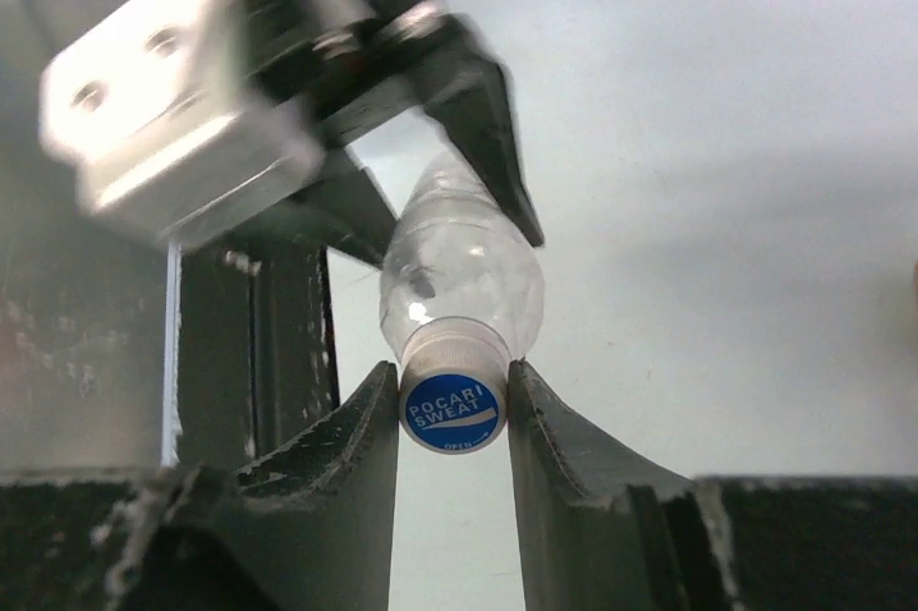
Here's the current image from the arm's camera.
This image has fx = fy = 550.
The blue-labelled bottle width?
5.5 cm

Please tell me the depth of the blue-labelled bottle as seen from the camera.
17.1 cm

